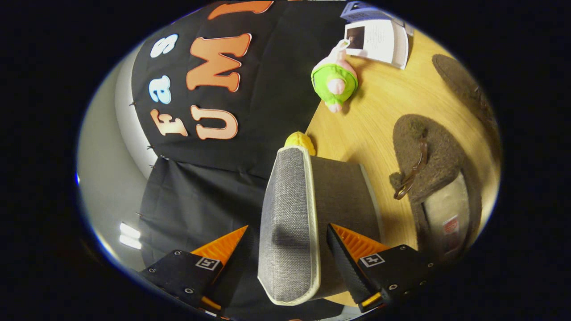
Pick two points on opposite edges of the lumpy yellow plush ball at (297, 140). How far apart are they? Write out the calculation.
Actual size ≈ 10.0 cm
Opposite edges: (287, 137), (313, 146)
Size in pixels = sqrt((313 - 287)^2 + (146 - 137)^2) = 28 px
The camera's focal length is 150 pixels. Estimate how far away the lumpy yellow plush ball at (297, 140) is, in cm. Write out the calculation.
Depth = focal length * actual size / size in pixels = 150 * 10.0 / 28 = 53.6 cm
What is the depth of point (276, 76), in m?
0.52
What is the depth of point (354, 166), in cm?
24.3
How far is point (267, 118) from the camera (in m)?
0.72
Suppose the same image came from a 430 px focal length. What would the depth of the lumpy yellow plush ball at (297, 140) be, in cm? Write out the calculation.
Depth = focal length * actual size / size in pixels = 430 * 10.0 / 28 = 153.6 cm
